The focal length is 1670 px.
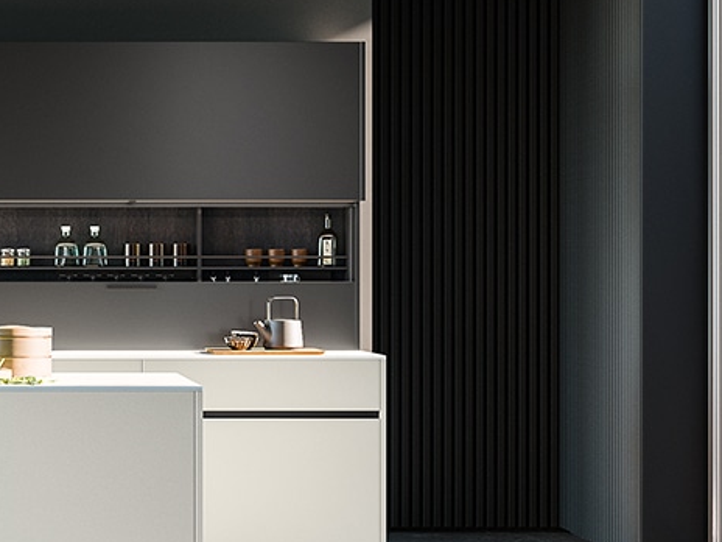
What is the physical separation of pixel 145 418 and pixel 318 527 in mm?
2092

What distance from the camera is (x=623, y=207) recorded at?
24.2 ft

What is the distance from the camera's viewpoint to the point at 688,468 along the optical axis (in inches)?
287

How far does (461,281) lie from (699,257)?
141cm

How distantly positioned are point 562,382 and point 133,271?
2.36 m

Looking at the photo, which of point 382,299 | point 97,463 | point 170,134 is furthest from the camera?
point 382,299

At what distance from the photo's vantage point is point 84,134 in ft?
22.1

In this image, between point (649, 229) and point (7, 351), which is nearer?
point (7, 351)

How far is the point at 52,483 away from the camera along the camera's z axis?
181 inches

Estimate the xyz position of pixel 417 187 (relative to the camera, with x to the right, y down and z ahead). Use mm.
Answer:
(260, -402, 8198)

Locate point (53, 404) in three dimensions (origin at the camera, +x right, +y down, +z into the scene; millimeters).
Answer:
(-855, 373, 4603)

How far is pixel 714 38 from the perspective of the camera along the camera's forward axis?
7.06 m

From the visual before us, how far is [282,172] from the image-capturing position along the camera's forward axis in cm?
688

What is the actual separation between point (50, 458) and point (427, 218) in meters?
3.87

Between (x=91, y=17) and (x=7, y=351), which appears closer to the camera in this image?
(x=7, y=351)

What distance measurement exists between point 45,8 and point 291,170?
1.27 m

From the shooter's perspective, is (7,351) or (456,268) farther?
(456,268)

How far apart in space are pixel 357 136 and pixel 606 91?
4.21 ft

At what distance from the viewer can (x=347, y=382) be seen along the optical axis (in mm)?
6653

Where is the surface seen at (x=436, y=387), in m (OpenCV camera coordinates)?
(0.35, 0.56, 8.26)

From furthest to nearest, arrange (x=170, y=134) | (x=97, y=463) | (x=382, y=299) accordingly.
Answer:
(x=382, y=299) → (x=170, y=134) → (x=97, y=463)

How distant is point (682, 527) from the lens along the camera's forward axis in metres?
7.29

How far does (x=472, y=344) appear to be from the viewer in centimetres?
827
